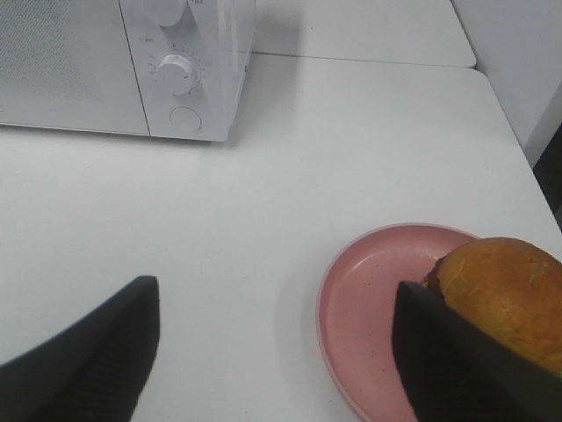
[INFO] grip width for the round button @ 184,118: 3.4 centimetres
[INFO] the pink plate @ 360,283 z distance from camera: 40.0 centimetres
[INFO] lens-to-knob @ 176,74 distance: 44.3 centimetres
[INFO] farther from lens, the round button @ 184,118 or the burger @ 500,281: the round button
